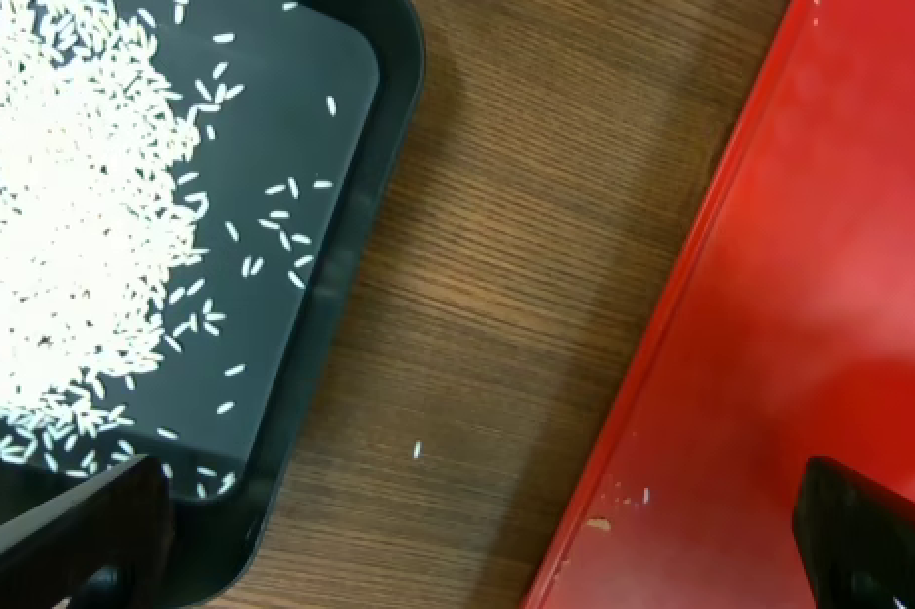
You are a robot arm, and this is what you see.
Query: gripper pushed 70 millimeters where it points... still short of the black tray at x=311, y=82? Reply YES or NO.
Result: YES
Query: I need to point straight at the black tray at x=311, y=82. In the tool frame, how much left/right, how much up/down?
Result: left 5.4 centimeters and up 3.5 centimeters
